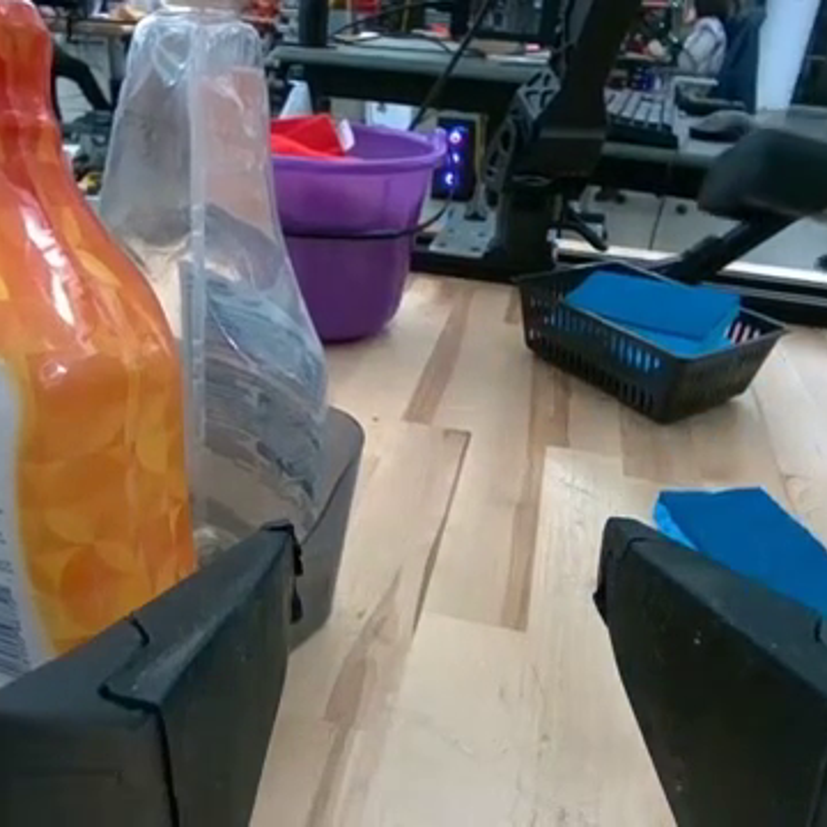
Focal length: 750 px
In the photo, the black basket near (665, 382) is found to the right of the gripper.
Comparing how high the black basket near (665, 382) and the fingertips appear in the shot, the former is higher.
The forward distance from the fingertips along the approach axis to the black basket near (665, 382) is 334 mm.
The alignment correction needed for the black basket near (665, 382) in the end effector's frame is 156 mm right and 76 mm down.
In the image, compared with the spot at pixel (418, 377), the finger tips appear lower.
